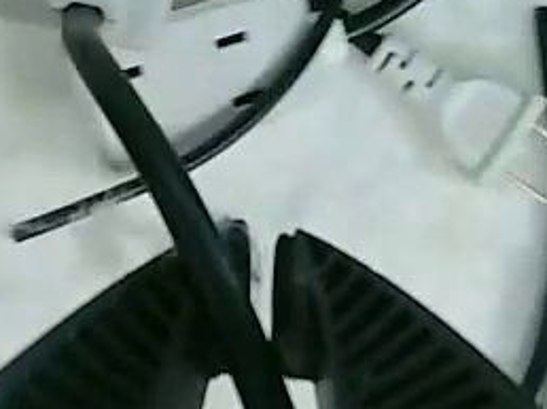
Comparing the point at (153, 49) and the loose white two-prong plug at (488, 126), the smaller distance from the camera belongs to the point at (153, 49).
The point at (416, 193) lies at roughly 217mm from the camera.
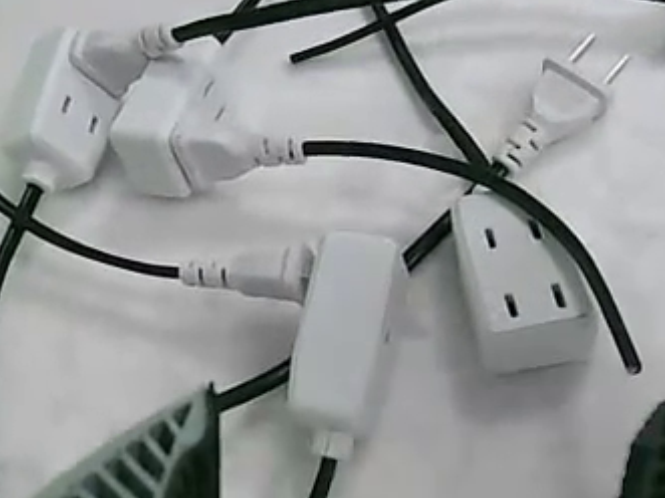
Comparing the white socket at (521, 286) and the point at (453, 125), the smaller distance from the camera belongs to the white socket at (521, 286).
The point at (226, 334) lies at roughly 262mm from the camera.
